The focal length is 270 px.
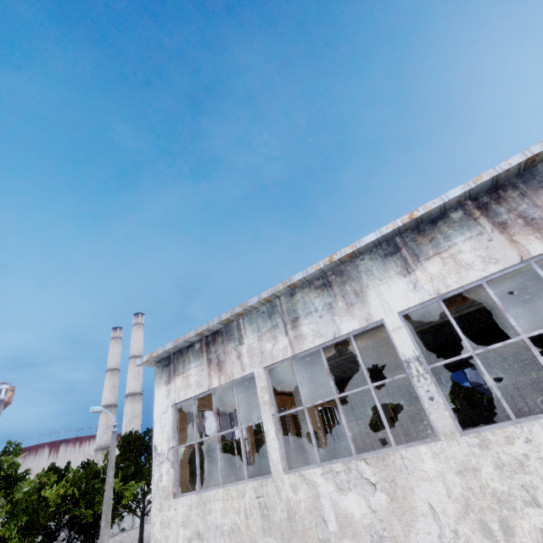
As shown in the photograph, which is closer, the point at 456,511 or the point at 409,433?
the point at 456,511

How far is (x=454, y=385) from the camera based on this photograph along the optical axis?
19.8m

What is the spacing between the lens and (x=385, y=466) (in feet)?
18.5

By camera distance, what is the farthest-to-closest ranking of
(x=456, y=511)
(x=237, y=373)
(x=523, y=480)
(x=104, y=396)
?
(x=104, y=396) → (x=237, y=373) → (x=456, y=511) → (x=523, y=480)

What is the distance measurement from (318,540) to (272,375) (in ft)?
18.3

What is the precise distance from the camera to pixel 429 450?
5340 mm

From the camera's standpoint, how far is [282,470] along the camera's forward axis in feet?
22.2

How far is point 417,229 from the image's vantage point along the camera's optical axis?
705 centimetres

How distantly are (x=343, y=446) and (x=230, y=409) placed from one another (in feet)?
40.6

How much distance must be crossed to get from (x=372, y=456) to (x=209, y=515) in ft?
16.1

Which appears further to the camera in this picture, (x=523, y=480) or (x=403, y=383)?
(x=403, y=383)

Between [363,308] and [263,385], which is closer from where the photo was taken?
[363,308]

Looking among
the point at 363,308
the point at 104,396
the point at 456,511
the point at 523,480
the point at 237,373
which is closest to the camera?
the point at 523,480

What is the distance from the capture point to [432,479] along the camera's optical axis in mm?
5164

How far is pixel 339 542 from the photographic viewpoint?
560 cm

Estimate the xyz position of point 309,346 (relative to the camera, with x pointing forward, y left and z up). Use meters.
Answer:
(7.55, -1.05, -2.09)

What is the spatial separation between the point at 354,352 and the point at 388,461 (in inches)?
168

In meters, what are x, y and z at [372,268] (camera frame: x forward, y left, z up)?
(7.34, -2.74, 0.08)

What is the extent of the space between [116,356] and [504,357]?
56.9 metres

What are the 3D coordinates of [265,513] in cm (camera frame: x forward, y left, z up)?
(660, 13, -589)

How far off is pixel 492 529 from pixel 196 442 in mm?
7460

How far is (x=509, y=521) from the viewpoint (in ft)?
14.6

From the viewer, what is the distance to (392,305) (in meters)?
6.71
